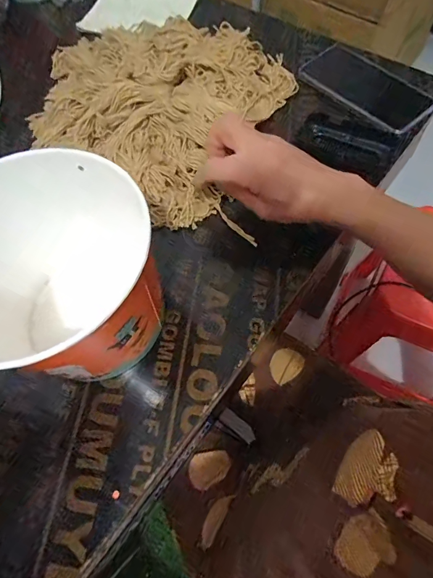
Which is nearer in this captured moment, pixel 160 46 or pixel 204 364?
pixel 204 364

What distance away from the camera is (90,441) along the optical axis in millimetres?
310

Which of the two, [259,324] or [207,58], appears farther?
[207,58]

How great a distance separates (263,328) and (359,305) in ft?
1.593

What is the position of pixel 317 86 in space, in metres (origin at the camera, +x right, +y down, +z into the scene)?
(0.134, -0.267, 0.460)

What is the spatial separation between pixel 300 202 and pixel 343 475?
0.226 meters

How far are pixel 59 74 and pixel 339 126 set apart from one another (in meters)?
0.400

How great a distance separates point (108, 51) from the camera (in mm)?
473

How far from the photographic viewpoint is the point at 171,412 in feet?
1.027

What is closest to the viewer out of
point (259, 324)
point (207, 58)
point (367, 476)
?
point (367, 476)

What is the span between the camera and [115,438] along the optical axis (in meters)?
0.309

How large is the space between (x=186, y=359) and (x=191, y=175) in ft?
0.643

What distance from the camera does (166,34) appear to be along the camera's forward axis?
45.8 cm

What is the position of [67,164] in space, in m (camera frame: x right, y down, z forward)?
(-0.115, -0.096, 0.273)

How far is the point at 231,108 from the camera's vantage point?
1.413 ft

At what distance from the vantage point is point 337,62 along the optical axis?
0.466 metres

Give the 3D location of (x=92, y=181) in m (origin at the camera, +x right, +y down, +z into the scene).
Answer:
(-0.100, -0.087, 0.286)

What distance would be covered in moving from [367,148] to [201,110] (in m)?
0.201

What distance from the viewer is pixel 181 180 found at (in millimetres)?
381

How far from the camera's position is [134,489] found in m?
0.294

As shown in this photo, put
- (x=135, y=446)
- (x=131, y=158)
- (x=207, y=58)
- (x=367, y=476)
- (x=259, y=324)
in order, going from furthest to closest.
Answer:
(x=207, y=58) → (x=131, y=158) → (x=259, y=324) → (x=135, y=446) → (x=367, y=476)

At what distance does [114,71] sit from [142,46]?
0.184 feet
